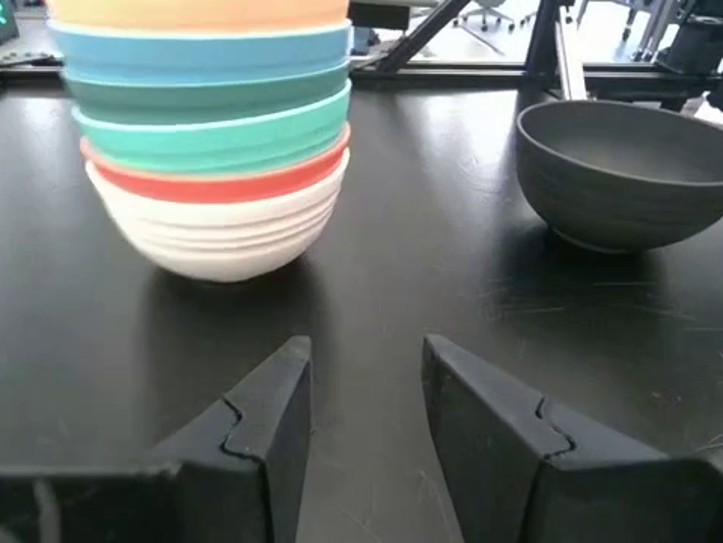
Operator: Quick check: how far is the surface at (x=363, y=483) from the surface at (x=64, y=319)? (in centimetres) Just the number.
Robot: 19.1
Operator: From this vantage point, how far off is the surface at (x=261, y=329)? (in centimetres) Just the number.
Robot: 27.1
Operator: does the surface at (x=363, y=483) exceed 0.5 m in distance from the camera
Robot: No
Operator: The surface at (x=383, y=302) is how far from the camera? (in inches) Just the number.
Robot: 11.7
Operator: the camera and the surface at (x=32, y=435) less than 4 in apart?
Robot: No
